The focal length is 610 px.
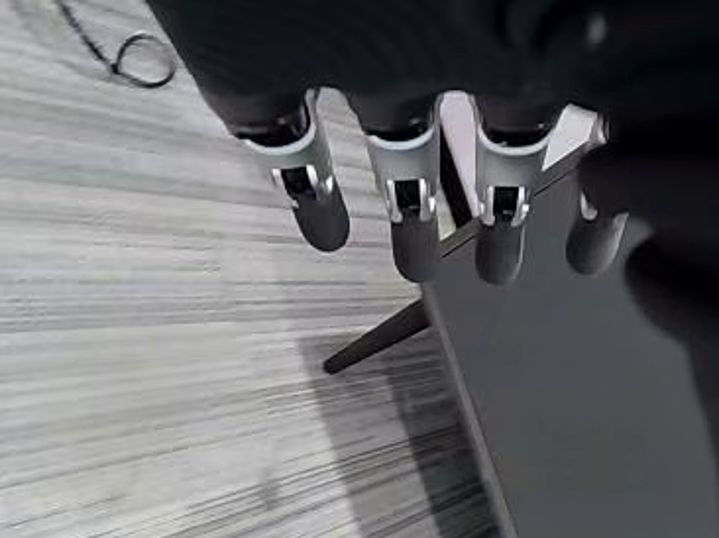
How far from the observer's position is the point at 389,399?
0.870m

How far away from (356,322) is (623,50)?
840 mm

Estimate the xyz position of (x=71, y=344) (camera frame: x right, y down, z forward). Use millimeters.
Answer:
(-269, 77, 642)

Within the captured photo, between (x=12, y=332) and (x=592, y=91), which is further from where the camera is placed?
(x=12, y=332)

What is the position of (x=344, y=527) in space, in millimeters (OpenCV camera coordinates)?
(-21, 321, 743)

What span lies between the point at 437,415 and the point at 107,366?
1.530 feet

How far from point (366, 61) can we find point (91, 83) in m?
0.769

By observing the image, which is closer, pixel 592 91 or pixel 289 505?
pixel 592 91

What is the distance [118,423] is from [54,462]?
6.5cm

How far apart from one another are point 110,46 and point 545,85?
83.5 centimetres

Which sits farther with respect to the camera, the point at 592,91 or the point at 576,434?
the point at 576,434

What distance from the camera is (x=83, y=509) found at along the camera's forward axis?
0.586 metres

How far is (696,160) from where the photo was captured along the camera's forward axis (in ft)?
0.192

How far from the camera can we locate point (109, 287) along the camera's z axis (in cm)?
68.8

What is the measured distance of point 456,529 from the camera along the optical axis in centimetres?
85.4

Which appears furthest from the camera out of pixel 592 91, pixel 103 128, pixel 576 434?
pixel 103 128

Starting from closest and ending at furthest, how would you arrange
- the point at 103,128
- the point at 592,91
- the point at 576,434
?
1. the point at 592,91
2. the point at 576,434
3. the point at 103,128

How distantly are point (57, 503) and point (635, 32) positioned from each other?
2.093 ft

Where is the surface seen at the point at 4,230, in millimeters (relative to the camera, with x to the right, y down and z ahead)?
(-322, -29, 652)

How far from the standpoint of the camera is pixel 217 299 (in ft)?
2.500

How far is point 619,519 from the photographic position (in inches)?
20.48

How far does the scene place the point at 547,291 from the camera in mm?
570

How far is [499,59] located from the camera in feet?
0.256
